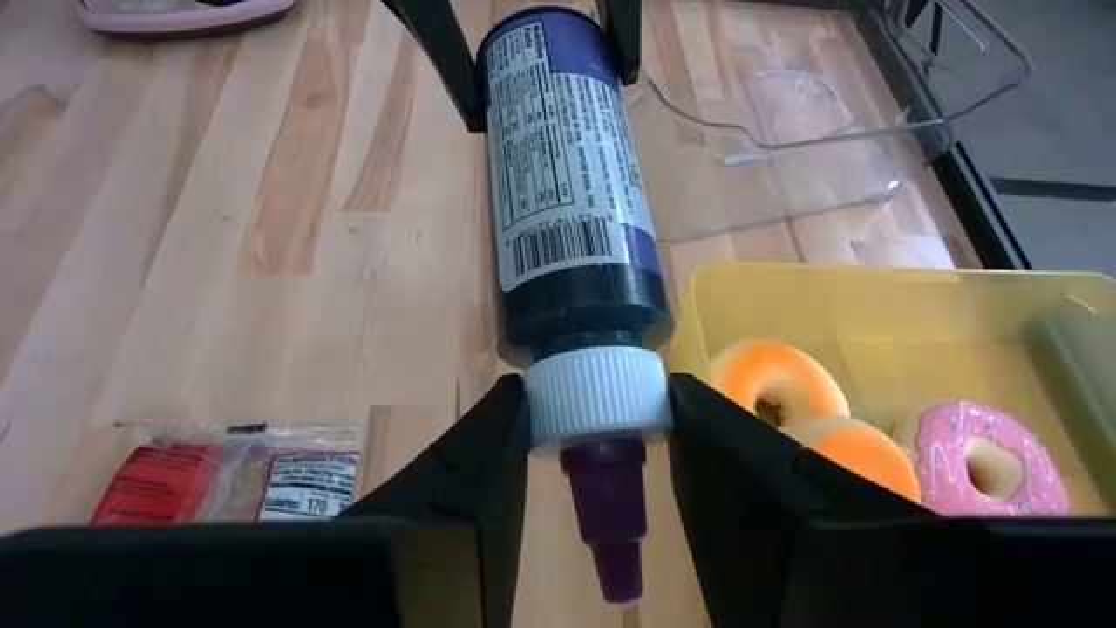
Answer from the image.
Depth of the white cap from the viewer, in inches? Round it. The estimated depth of the white cap from the camera is 4 inches.
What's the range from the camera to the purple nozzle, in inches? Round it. From the lens, the purple nozzle is about 4 inches away.
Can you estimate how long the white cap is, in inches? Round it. Judging from the image, the white cap is about 1 inch long.
